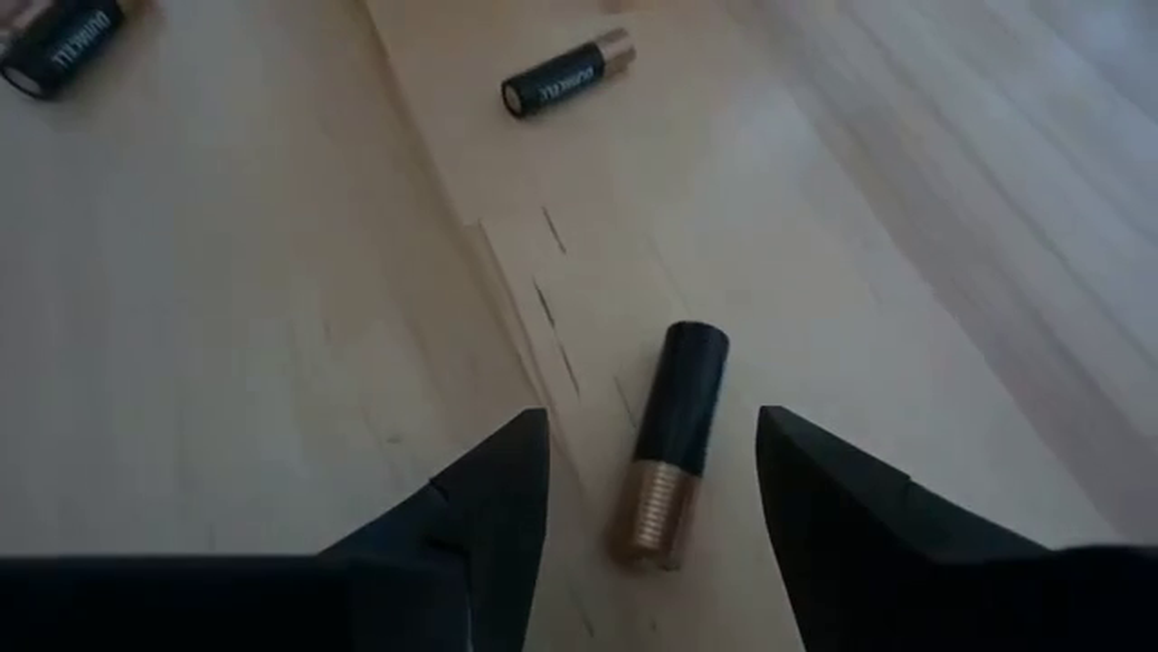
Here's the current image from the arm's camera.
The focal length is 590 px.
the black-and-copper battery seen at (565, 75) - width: 0.5 inches.
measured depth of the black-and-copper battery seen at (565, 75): 6.4 inches.
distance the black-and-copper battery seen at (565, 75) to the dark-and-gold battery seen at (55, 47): 4.8 inches.
